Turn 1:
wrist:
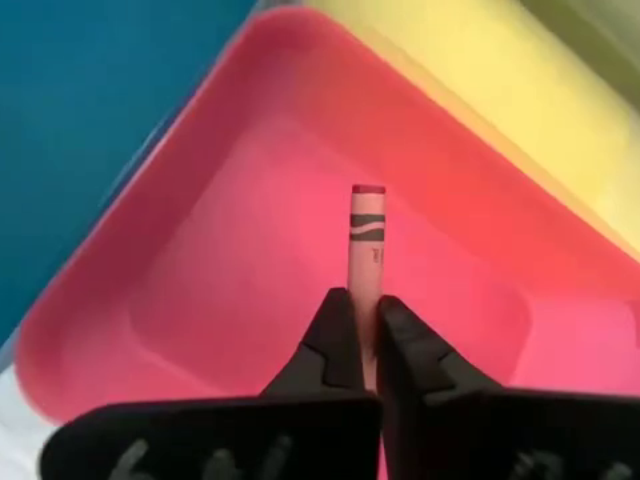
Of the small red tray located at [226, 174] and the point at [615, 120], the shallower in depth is the small red tray located at [226, 174].
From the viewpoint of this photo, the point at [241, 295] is 6.7 inches away.
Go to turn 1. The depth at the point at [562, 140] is 8.4 inches.
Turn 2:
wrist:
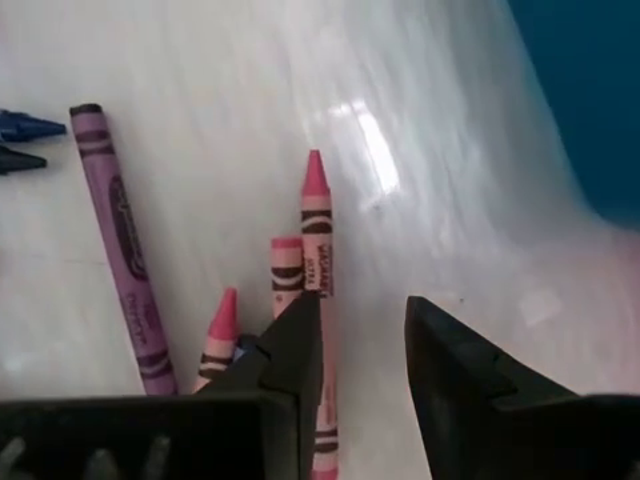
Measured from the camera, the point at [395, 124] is 4.5 inches away.
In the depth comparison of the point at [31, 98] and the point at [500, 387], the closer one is the point at [500, 387].
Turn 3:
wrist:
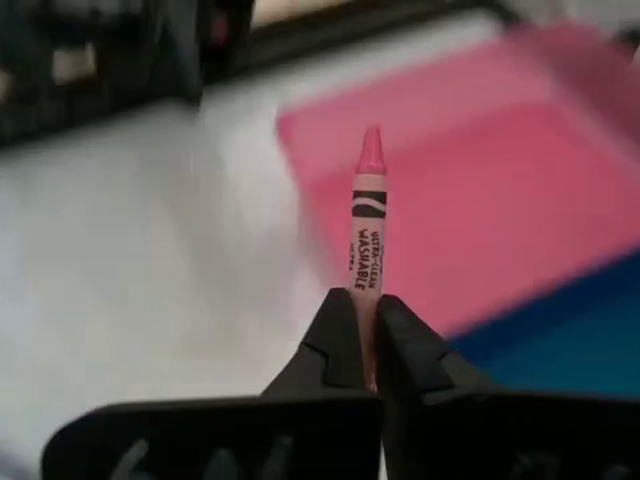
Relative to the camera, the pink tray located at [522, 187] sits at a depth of 12.8 inches.
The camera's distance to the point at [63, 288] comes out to 12.3 inches.
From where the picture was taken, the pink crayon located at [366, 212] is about 3.9 inches away.
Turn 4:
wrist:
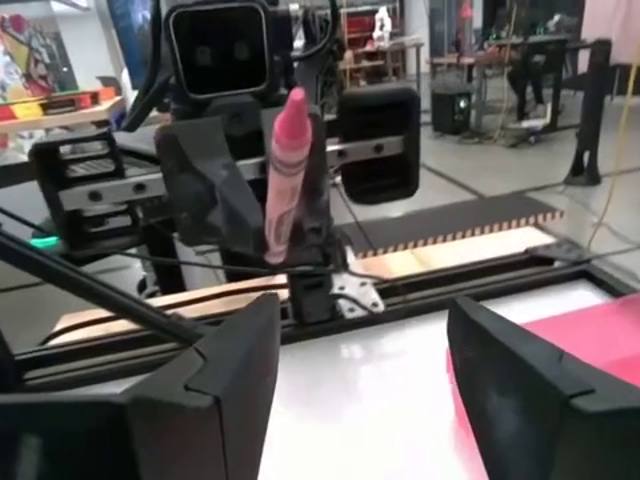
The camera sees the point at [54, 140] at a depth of 8.4 inches.
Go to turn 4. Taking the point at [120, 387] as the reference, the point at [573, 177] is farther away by 107.7 inches.
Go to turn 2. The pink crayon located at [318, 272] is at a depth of 4.2 inches.
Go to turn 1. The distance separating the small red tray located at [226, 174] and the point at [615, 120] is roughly 8.0 inches.
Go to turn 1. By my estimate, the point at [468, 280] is 7.6 inches from the camera.
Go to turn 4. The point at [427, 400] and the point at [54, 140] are 14.6 inches apart.
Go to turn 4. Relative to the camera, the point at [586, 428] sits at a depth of 2.2 inches.
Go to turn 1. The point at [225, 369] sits 6.6 inches from the camera.
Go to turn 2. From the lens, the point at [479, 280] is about 4.6 inches away.
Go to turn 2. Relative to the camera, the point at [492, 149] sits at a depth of 4.6 inches.
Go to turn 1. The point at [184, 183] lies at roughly 6.5 inches from the camera.
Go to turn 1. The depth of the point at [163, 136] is 6.3 inches.
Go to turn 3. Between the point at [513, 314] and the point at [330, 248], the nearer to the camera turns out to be the point at [513, 314].
